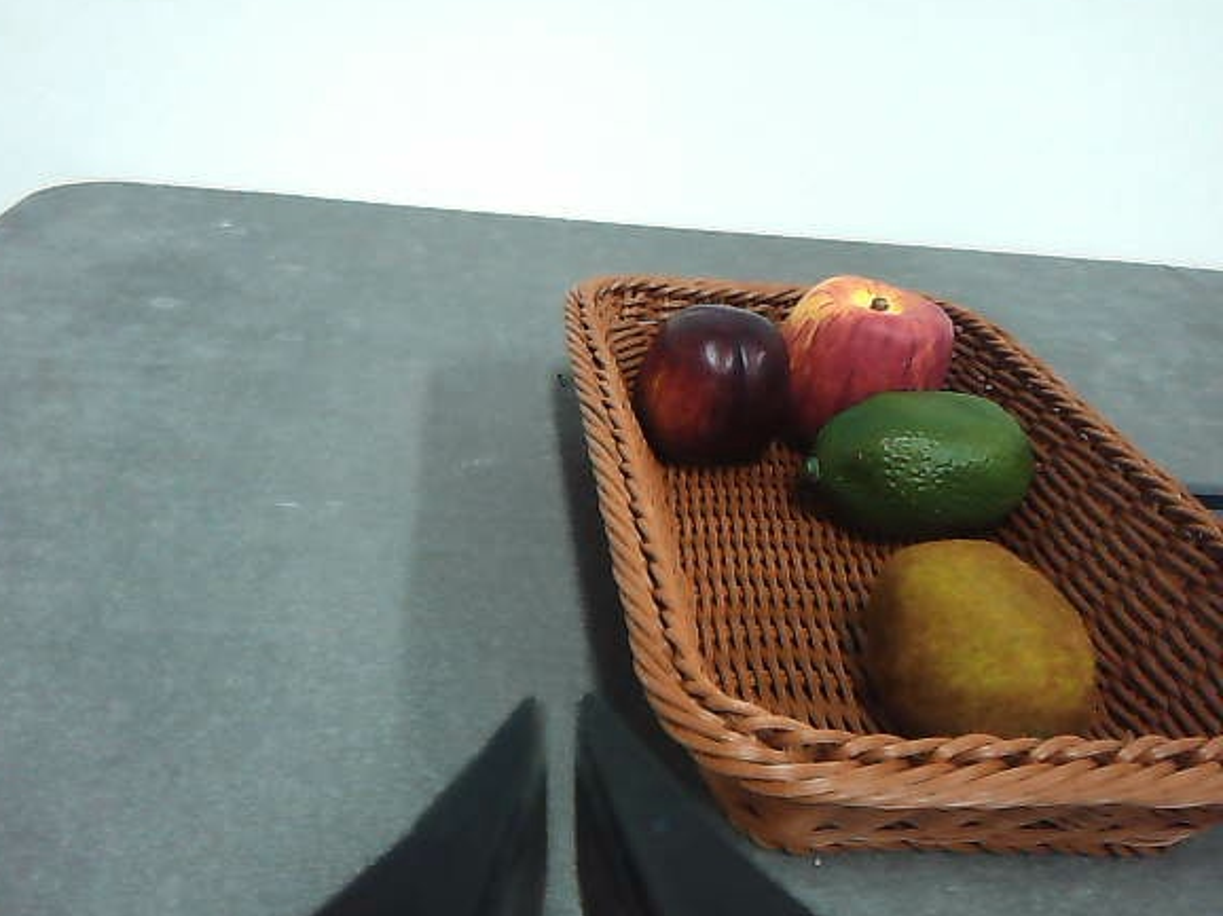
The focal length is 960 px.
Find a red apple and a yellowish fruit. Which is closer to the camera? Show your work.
Red apple: pixel (866, 350), depth ≈ 37.6 cm
Yellowish fruit: pixel (982, 639), depth ≈ 25.3 cm
Depths: 25.3 < 37.6
Closer to the camera: yellowish fruit
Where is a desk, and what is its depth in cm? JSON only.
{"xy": [187, 515], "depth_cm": 35.1}
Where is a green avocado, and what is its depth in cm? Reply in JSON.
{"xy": [921, 462], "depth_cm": 33.9}
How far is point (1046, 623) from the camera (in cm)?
25.6
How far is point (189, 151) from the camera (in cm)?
66.6
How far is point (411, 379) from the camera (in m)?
0.46
